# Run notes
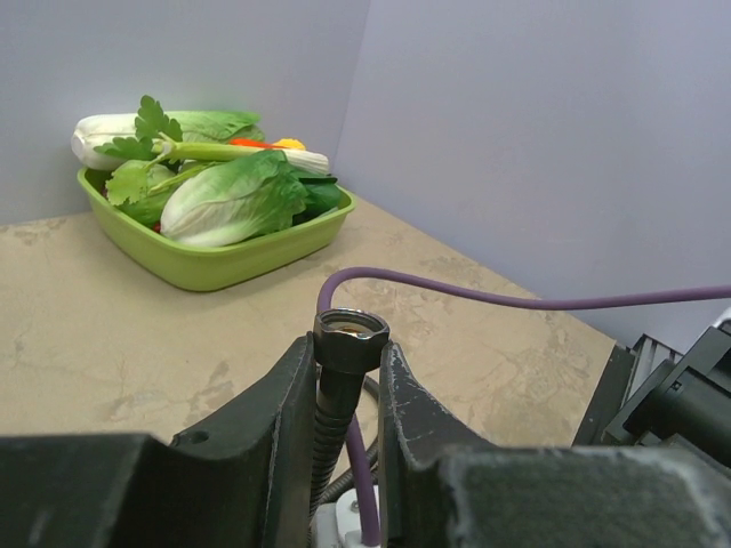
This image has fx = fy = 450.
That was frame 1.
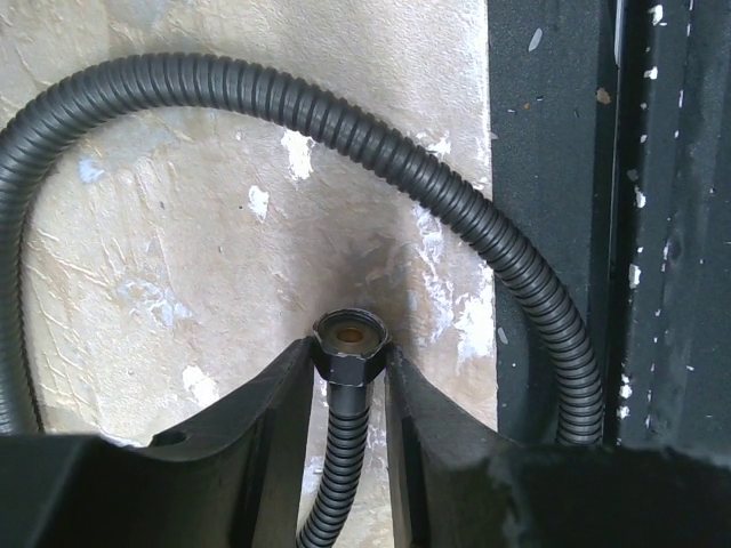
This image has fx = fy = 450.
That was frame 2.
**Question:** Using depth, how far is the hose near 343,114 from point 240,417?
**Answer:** 3.2 in

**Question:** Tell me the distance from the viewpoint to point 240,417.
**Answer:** 3.3 in

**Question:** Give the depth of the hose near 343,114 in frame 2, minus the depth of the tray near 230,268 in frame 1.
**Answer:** -16.9 in

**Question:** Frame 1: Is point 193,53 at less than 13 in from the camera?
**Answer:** no

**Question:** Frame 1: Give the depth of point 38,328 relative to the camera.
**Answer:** 17.6 in

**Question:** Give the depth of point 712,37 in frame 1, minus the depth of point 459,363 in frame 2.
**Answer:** 17.6 in

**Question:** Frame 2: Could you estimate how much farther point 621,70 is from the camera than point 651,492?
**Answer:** 3.6 in

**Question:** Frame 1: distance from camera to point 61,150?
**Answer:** 22.9 in

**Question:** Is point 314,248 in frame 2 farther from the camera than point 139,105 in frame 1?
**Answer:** no

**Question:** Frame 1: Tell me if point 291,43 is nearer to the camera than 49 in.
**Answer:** yes

